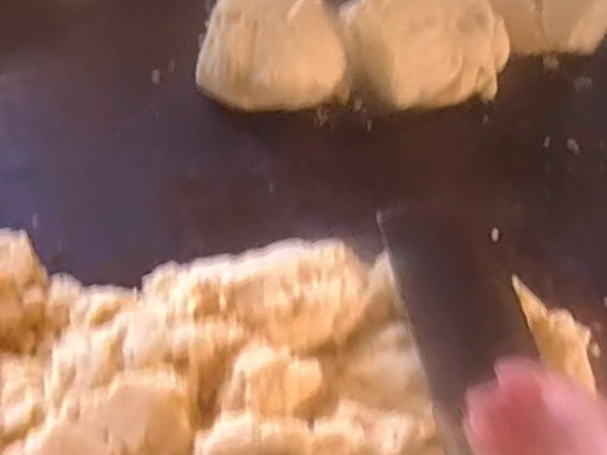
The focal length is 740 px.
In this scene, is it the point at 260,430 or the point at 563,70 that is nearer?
the point at 260,430

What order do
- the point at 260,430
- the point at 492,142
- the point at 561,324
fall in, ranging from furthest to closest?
the point at 492,142 > the point at 561,324 > the point at 260,430

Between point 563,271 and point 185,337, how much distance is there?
48.3cm

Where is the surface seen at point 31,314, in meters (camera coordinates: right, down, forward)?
(-0.237, 0.076, 0.636)

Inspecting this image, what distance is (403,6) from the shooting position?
35.37 inches

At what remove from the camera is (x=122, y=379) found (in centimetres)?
52.7

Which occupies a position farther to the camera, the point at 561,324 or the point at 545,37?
the point at 545,37

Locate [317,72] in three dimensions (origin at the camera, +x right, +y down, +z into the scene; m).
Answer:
(0.017, -0.191, 0.905)

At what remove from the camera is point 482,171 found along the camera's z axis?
3.021 feet

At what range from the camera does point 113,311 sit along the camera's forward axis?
22.51 inches

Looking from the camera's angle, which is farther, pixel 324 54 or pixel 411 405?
pixel 324 54

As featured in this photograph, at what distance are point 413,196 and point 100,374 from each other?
0.473 metres

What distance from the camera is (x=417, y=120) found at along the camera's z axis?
0.949m

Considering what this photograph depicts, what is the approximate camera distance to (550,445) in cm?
44.6

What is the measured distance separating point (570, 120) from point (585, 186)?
0.324 feet

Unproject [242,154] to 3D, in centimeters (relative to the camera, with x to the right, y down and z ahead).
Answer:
(-7.5, -9.0, 89.7)

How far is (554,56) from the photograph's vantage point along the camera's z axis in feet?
3.392

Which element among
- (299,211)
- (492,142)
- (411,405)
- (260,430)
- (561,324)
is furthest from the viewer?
(492,142)

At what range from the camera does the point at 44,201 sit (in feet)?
2.745

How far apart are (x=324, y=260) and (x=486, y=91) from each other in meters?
0.460

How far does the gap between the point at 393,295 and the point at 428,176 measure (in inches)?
12.12

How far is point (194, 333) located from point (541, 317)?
0.321m

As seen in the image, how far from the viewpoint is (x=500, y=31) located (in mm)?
949
